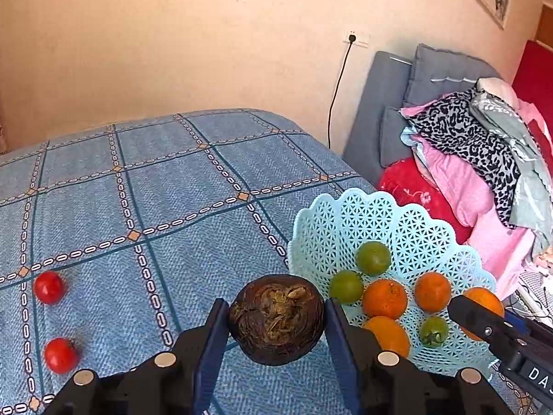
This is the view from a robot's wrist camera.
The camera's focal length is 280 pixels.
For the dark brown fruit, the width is 0.04 m.
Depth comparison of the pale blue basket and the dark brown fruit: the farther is the pale blue basket.
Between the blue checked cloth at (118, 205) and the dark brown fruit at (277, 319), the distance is 0.25 m.
